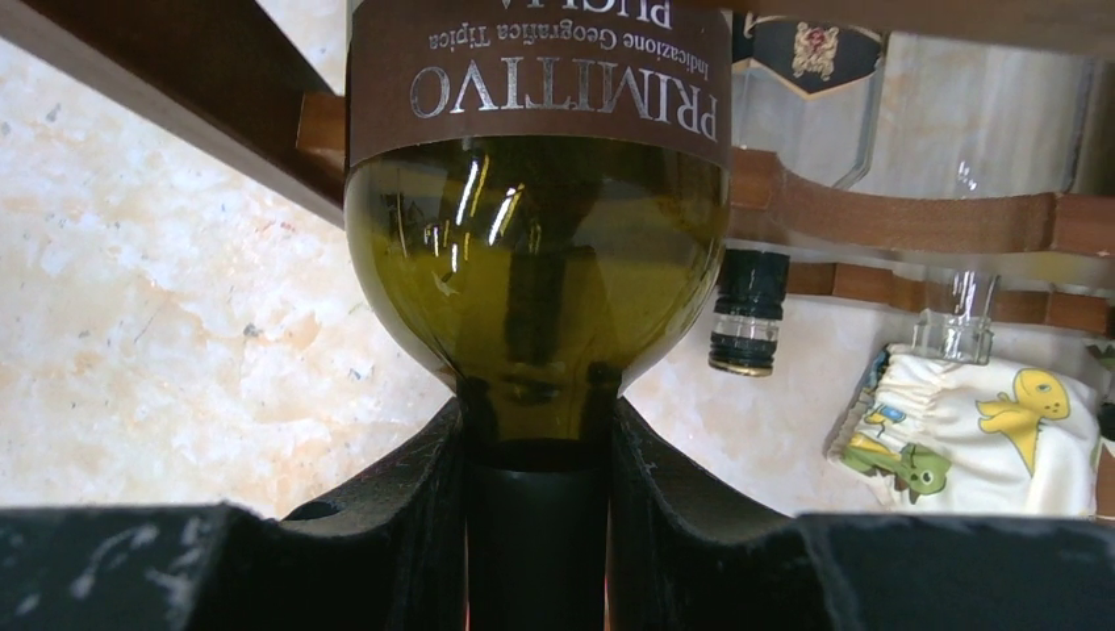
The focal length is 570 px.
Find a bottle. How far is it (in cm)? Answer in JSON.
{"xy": [539, 143], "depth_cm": 9.3}
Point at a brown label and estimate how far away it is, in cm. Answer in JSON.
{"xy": [605, 69], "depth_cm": 9.3}
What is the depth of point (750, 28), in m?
0.221
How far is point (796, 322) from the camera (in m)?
0.290
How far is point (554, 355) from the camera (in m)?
0.104
